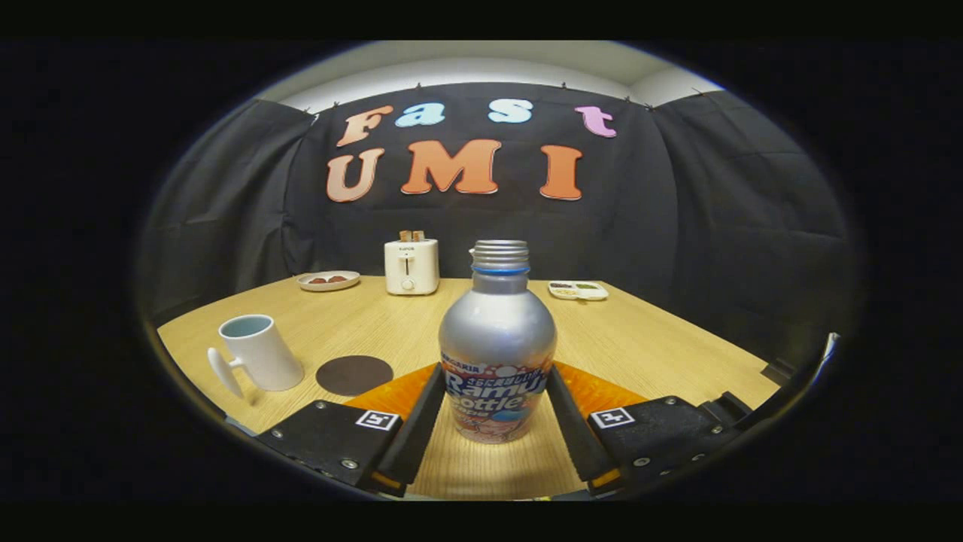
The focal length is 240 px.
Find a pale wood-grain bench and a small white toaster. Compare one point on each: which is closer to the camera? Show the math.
Pale wood-grain bench: pixel (662, 354), depth ≈ 27.9 cm
Small white toaster: pixel (411, 266), depth ≈ 63.9 cm
Compare the depths: 27.9 < 63.9
Closer to the camera: pale wood-grain bench
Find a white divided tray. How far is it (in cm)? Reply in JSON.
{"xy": [577, 289], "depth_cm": 63.5}
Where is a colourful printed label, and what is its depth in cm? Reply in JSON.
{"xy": [496, 400], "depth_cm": 12.1}
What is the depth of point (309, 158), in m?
0.82
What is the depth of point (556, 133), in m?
0.76
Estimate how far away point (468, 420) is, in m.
0.14
